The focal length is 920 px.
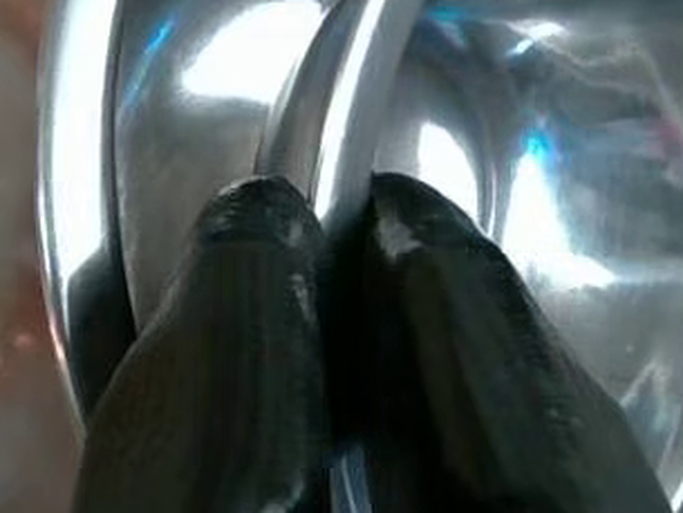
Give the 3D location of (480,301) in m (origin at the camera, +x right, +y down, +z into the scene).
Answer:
(0.011, 0.003, 0.072)

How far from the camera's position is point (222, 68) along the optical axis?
0.489 ft

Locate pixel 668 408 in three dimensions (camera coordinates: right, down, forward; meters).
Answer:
(0.056, 0.026, 0.167)

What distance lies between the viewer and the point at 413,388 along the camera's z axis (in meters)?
0.07

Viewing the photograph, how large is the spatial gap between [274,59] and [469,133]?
0.132ft

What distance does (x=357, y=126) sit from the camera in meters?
0.09

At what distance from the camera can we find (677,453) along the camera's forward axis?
16.4 centimetres

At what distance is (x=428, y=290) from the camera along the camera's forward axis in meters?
0.07

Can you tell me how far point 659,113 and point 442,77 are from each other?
1.57 inches

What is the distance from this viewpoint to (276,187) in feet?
0.28

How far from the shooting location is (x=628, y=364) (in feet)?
0.56

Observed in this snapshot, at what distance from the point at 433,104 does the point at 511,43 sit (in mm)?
18

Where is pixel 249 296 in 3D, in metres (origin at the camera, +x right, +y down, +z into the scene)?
(-0.007, 0.003, 0.068)

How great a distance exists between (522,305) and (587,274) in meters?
0.10

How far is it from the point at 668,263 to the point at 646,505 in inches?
4.55

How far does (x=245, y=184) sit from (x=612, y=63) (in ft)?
0.33

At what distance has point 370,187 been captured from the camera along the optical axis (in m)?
0.10

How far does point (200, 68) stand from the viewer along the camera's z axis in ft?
0.48
